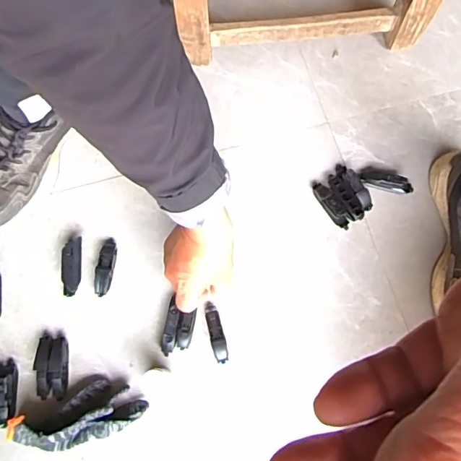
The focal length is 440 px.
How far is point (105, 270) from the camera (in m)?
0.63
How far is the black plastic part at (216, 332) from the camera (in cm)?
60.5
